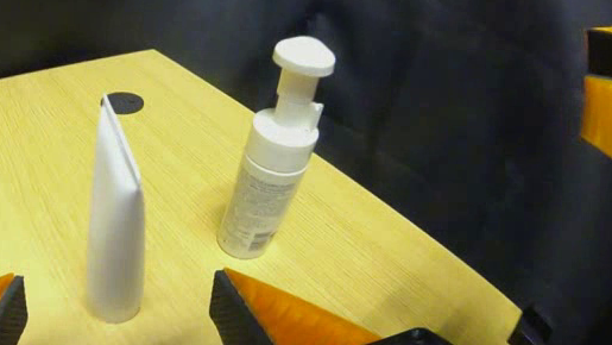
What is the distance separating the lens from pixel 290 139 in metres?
0.222

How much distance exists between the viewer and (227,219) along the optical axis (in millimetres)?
278

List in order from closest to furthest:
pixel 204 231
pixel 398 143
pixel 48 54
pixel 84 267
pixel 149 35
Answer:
1. pixel 84 267
2. pixel 204 231
3. pixel 48 54
4. pixel 149 35
5. pixel 398 143

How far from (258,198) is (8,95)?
357 mm

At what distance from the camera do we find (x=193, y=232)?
0.980ft

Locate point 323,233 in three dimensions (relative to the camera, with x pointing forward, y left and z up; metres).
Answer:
(0.345, -0.019, -0.061)

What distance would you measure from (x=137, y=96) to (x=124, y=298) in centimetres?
32.3

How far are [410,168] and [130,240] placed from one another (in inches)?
27.73

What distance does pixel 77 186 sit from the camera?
28.9cm

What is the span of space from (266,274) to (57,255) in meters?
0.161

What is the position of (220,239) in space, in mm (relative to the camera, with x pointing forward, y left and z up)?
(295, 65, -61)

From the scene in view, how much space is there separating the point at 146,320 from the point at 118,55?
465 millimetres

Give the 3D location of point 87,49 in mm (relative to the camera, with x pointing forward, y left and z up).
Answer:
(450, 304, 203)

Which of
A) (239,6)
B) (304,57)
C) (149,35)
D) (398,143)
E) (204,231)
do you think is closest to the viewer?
(304,57)

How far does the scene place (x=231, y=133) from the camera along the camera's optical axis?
427 mm

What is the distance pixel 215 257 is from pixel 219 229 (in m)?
0.027

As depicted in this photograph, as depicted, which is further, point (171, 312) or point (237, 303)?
point (171, 312)

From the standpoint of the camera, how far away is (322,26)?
29.87 inches

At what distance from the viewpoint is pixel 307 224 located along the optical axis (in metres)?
0.348

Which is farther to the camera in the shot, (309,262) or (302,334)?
(309,262)

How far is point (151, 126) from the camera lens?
0.390m

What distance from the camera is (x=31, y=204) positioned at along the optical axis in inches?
10.02

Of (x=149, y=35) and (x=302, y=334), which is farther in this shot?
(x=149, y=35)
